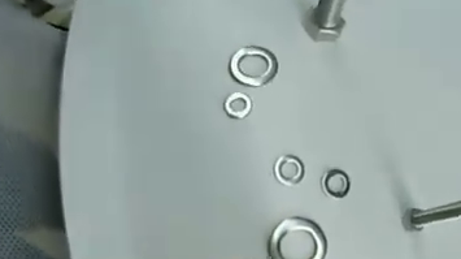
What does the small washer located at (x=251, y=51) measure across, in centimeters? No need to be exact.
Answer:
3 cm
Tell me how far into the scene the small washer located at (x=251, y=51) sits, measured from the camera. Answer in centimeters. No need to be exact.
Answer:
19 cm, roughly.
